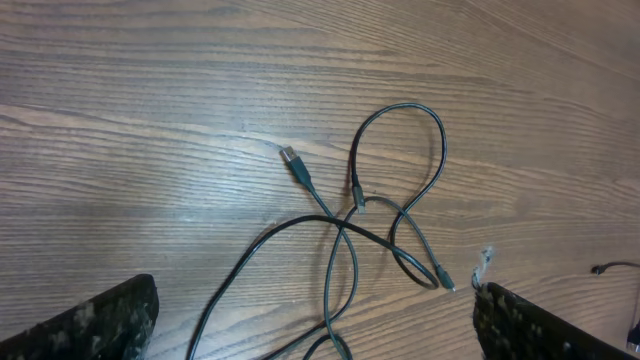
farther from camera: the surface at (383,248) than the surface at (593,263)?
no

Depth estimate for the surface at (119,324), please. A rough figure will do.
77 millimeters

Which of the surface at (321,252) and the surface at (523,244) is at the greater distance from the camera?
the surface at (523,244)

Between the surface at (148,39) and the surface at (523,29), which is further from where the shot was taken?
the surface at (523,29)

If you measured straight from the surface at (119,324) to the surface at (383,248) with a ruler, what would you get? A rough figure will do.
318 millimeters

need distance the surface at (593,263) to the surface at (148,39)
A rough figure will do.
721 millimeters

